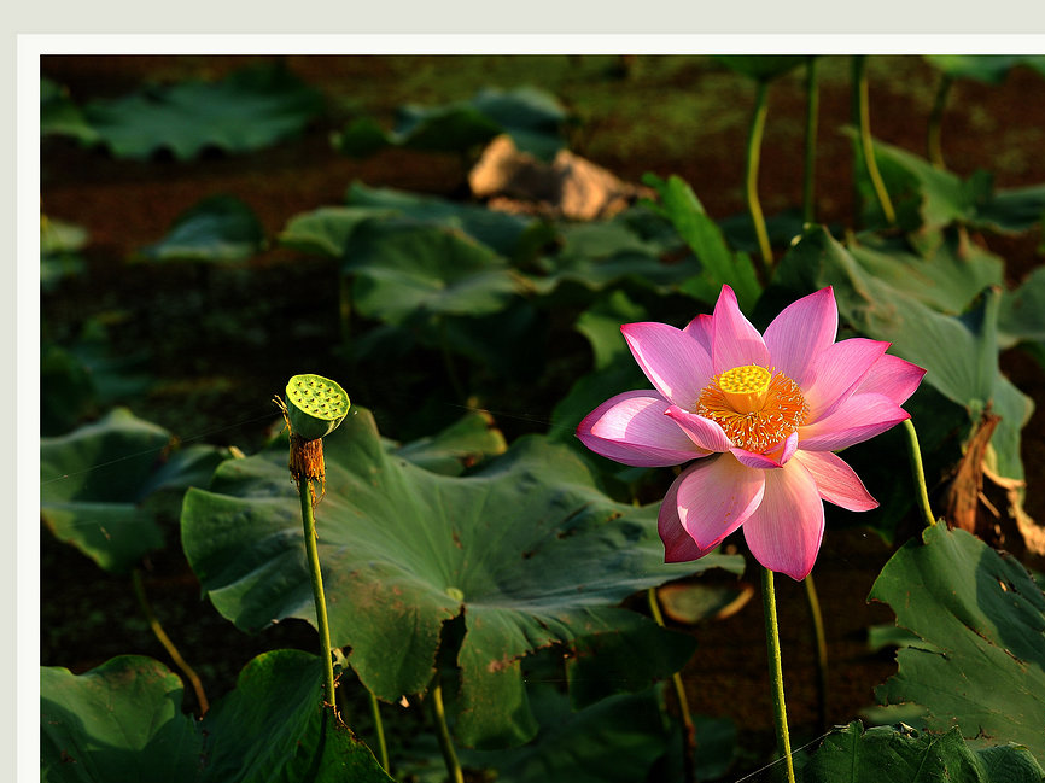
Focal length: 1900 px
[request] Not the length, the width: how wide is the curled dry leaf near (990, 496)?
[reply] 7 centimeters
[request] What's the actual width across the pink lotus flower?
[reply] 21 centimeters
[request] Looking at this photo, what's the depth of the lotus flower stem near (316, 589)?
[reply] 122 centimeters
[request] Tell me the distance from the viewpoint to the curled dry leaf near (990, 496).
[reply] 145 centimeters
[request] Please compare the pink lotus flower and the large green lotus leaf near (438, 566) and say which is nearer to the camera.
[reply] the pink lotus flower
